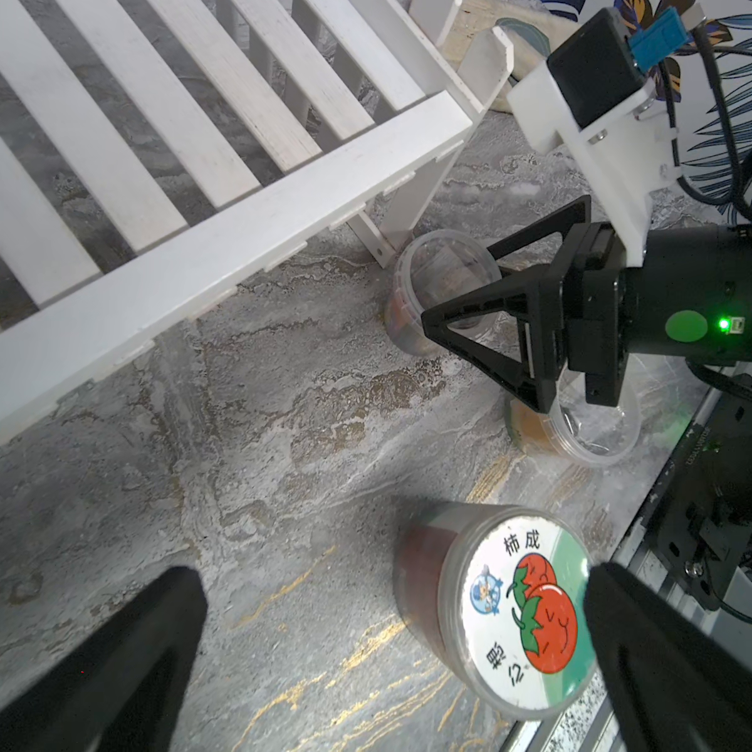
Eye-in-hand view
(1) How far does the hand have to reach forward to get level with the tomato-lidded jar near x=519, y=605 in cm? Leave out the unit.
Solution: 6.2
(2) What lateral offset separates the tomato-lidded jar near x=519, y=605 from the gripper's fingertips in cm?
Solution: right: 5.7
